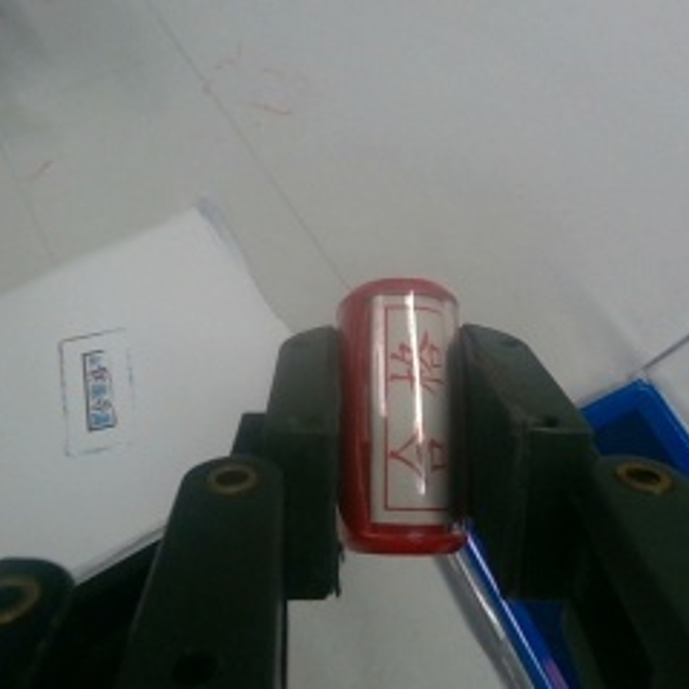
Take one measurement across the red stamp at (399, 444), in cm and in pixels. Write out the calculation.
Physical size ≈ 4.5 cm
Edges: (395, 279), (402, 552)
Size in pixels = sqrt((402 - 395)^2 + (552 - 279)^2) = 273 px
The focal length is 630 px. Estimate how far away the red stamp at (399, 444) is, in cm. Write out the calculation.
Depth = focal length * physical size / size in pixels = 630 * 4.5 / 273 = 10.4 cm
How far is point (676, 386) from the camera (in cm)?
22.1
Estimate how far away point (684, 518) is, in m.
0.064
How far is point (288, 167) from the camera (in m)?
0.262
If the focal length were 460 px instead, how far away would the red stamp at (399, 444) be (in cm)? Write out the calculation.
Depth = focal length * physical size / size in pixels = 460 * 4.5 / 273 = 7.6 cm
